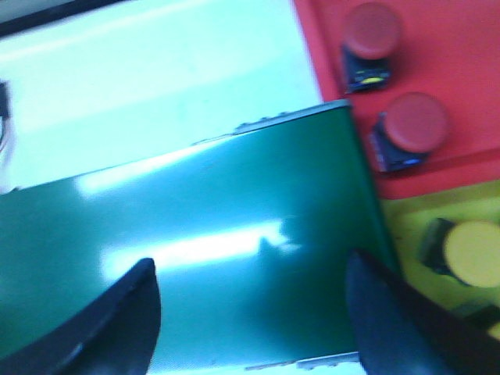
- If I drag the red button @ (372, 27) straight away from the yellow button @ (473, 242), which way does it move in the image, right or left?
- Left
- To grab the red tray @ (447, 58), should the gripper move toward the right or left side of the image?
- Right
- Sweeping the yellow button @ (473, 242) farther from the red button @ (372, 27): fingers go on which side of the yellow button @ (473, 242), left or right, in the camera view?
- Left
